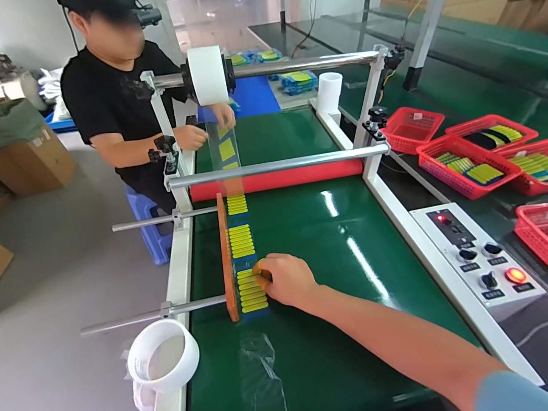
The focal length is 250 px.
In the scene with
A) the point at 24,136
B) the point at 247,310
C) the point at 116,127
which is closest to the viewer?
the point at 247,310

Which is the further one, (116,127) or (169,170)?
(116,127)

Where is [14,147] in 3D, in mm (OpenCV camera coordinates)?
(-1802, -399, 1748)

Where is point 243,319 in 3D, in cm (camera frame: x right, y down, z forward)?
(-5.9, 22.0, 49.0)

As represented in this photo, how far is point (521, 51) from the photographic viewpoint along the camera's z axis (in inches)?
63.87

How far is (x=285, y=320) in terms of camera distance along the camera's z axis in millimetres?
490

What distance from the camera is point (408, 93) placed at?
1200 millimetres

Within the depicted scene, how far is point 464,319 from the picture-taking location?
468mm

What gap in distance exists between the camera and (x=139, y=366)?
15.63 inches

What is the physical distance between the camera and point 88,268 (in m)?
2.06

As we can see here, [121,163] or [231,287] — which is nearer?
[231,287]

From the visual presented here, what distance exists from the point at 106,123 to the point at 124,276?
1747 millimetres

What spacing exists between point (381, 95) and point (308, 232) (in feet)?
2.10

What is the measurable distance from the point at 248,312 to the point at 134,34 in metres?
0.88

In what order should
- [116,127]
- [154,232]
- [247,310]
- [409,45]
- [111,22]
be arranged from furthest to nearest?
1. [154,232]
2. [409,45]
3. [116,127]
4. [111,22]
5. [247,310]

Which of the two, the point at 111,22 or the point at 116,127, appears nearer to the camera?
the point at 111,22

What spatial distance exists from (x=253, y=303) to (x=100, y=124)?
81.9cm

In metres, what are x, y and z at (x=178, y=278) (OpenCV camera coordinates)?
(-0.204, 0.155, 0.542)

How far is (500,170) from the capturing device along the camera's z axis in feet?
2.31

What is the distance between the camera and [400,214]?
636 millimetres

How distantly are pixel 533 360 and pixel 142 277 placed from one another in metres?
2.69

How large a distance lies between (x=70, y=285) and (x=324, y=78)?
2085 millimetres

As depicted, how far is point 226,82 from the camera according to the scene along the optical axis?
53.8 cm
